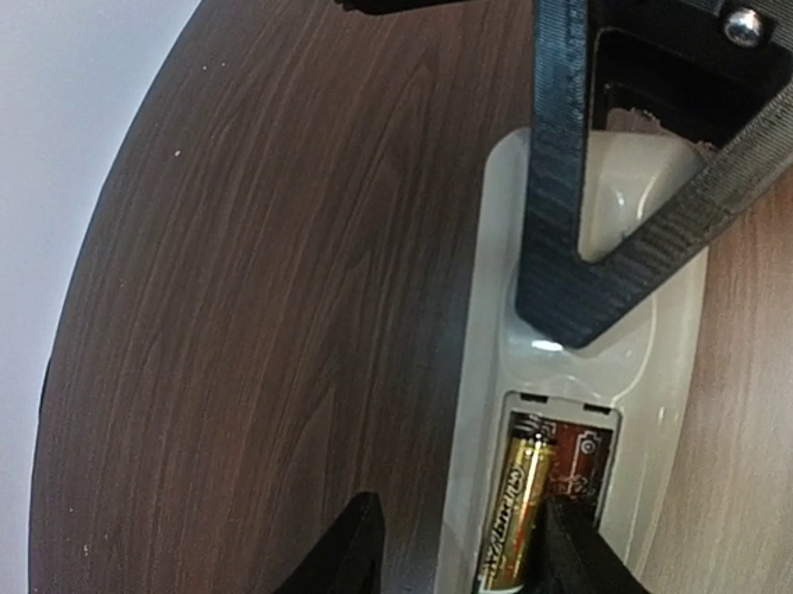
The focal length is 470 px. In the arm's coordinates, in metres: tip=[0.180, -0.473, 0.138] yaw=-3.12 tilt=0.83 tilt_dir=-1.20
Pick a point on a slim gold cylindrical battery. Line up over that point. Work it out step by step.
Slim gold cylindrical battery: at (531, 451)
Spot straight below the gripper: (462, 516)
Gap right in the picture ≈ 0.016 m
Gap up in the picture ≈ 0.015 m
Picture right, in the arm's axes = (cos(yaw), sin(yaw)) = (cos(-3.12), sin(-3.12)) = (-1.000, -0.022)
Picture up, in the arm's axes = (-sin(yaw), cos(yaw)) = (0.022, -1.000)
Move = gap right · picture right + gap up · picture up = 0.016 · (-1.000, -0.022) + 0.015 · (0.022, -1.000) = (-0.016, -0.015) m
New position = tip + move = (0.180, -0.473) + (-0.016, -0.015) = (0.164, -0.488) m
Length of the move = √((-0.016)² + (-0.015)²) = 0.022 m
Lined up to begin with (within 0.02 m)? 0.022 ≥ 0.02, so no
